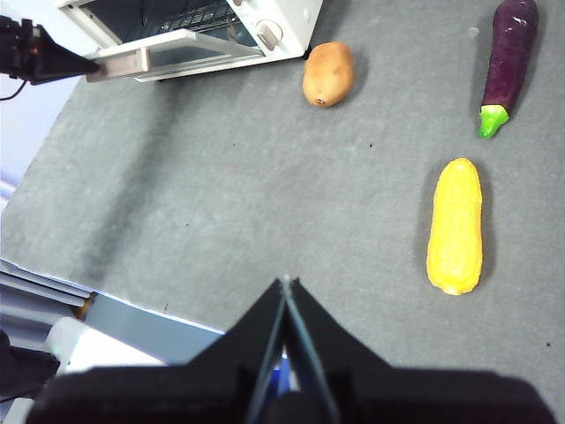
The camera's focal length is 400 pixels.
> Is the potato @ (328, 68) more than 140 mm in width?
No.
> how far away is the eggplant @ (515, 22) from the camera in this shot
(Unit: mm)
406 mm.
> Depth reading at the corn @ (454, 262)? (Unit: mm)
340 mm.
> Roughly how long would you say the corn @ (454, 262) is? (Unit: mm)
129 mm.
